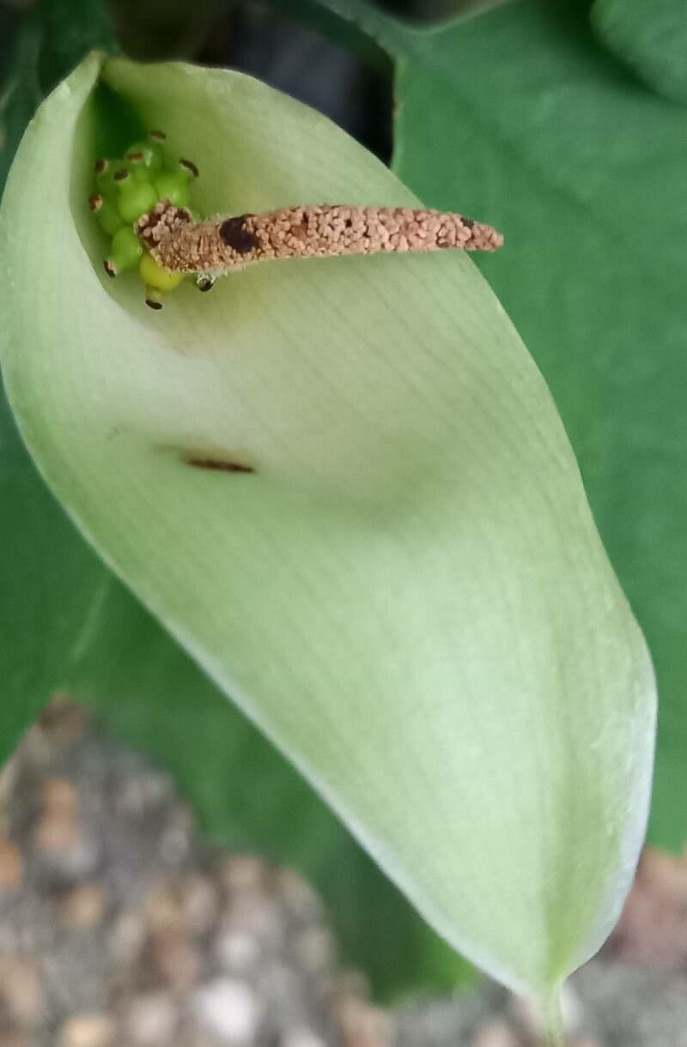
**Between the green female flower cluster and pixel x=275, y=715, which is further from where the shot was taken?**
green female flower cluster

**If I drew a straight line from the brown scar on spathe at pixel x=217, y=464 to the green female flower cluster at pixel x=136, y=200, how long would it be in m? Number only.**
0.041

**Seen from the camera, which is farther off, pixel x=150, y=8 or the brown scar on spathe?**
pixel x=150, y=8

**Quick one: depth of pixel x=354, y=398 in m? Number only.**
0.170

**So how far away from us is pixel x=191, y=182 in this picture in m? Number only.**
0.190

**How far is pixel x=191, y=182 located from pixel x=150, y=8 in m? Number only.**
0.081

